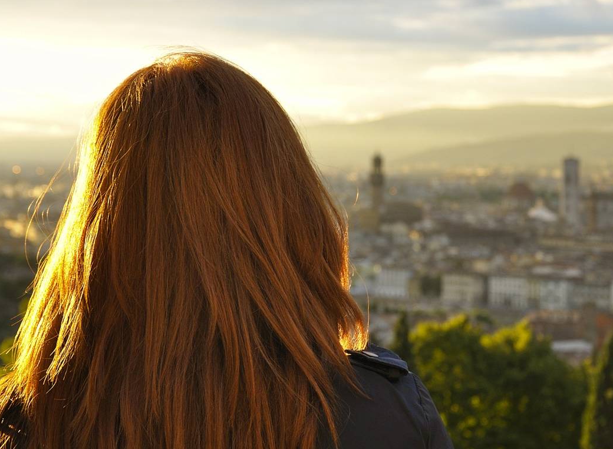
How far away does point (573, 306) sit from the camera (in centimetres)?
5498

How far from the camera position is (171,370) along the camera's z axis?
93 cm

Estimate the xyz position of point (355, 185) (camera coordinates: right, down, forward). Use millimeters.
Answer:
(76, -60, 1561)

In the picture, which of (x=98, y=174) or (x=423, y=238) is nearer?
(x=98, y=174)

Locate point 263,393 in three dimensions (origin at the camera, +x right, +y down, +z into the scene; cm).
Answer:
(-4, 15, 93)

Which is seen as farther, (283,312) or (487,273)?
(487,273)

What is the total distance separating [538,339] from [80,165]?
55.2 ft

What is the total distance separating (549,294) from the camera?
187ft

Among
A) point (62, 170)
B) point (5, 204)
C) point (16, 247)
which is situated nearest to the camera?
point (62, 170)

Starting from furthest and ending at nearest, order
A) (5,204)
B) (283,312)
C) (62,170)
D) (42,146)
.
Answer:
1. (42,146)
2. (5,204)
3. (62,170)
4. (283,312)

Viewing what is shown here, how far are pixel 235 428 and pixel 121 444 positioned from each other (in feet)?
0.38

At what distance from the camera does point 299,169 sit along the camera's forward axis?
1.02 metres

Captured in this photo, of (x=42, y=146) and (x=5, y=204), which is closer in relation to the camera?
(x=5, y=204)

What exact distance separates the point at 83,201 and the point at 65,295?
10 cm

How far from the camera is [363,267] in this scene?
6197 centimetres

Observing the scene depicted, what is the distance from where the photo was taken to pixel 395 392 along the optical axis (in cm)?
96

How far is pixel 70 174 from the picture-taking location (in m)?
1.43

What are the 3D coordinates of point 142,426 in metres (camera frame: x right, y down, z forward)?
(-0.15, 0.19, 0.95)

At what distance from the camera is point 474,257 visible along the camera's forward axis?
6874 cm

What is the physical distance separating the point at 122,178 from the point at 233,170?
12 centimetres

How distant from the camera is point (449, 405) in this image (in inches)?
570

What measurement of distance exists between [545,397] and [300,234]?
48.0ft

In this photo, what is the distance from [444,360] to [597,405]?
89.1 inches
